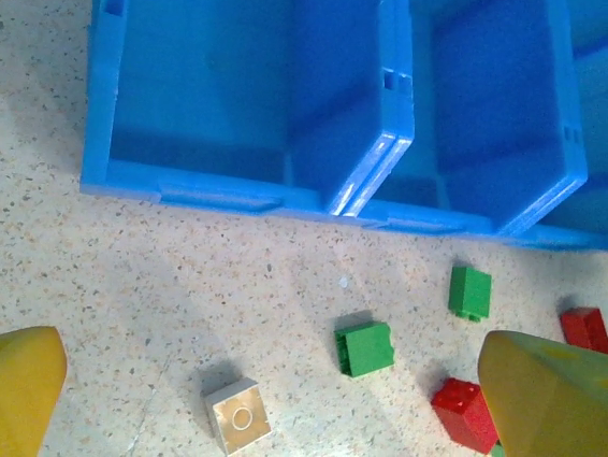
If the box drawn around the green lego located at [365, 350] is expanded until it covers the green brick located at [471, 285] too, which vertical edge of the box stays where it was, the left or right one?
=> left
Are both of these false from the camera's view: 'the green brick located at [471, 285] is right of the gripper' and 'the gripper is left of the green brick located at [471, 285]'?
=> no
